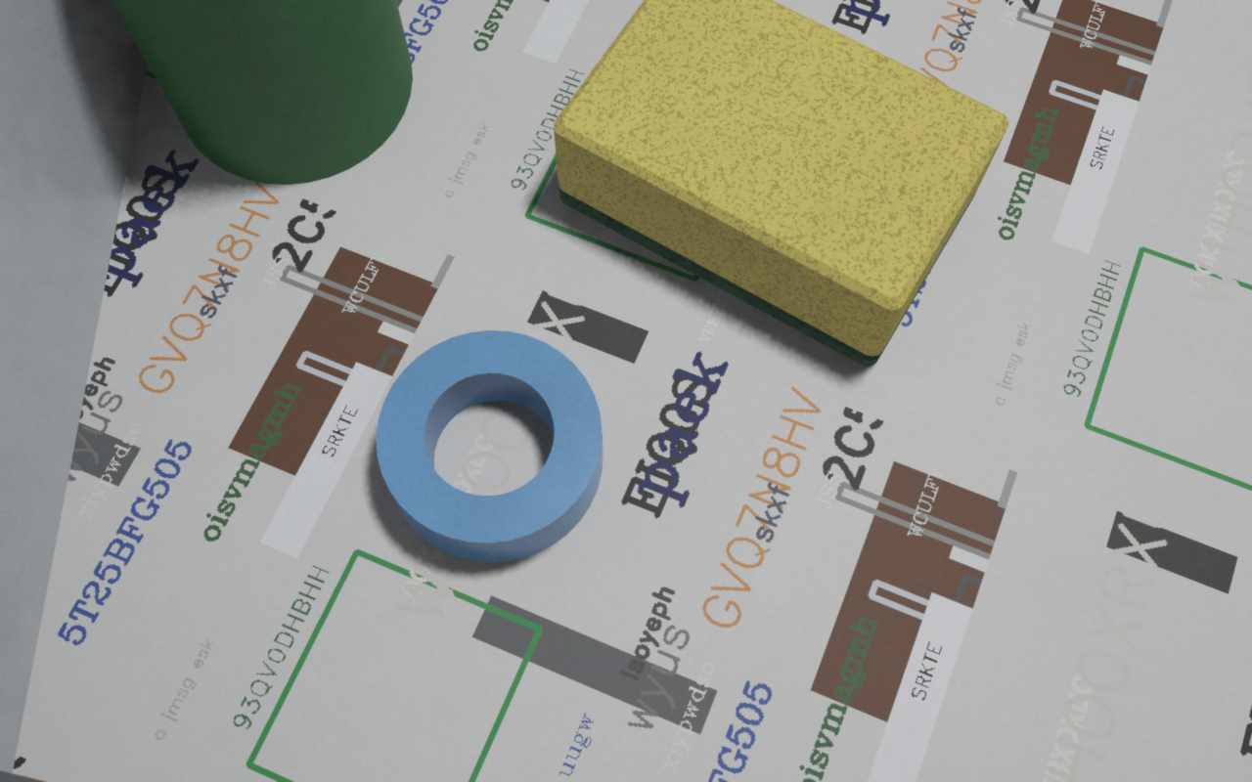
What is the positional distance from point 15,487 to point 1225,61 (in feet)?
1.145

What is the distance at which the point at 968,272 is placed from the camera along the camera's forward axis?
0.367 m

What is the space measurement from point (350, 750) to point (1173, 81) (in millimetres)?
294

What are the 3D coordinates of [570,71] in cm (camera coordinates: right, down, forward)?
(-1.6, -9.3, 39.1)

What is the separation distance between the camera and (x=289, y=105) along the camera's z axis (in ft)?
1.123

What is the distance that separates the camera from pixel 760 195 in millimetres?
332

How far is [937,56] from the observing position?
393 mm

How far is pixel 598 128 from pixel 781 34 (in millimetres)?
55

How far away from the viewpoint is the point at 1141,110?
0.386 meters

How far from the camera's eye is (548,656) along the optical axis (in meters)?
0.328

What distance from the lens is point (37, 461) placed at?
0.327 meters

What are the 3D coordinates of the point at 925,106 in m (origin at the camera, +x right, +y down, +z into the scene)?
(0.076, -0.073, 0.341)

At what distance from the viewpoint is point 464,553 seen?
33.2 cm

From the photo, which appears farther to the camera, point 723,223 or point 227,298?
point 227,298

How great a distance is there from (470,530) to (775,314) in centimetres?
10.1

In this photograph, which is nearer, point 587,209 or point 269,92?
point 269,92

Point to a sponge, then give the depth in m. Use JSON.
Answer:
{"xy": [776, 162], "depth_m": 0.335}

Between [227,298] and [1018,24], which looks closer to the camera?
[227,298]
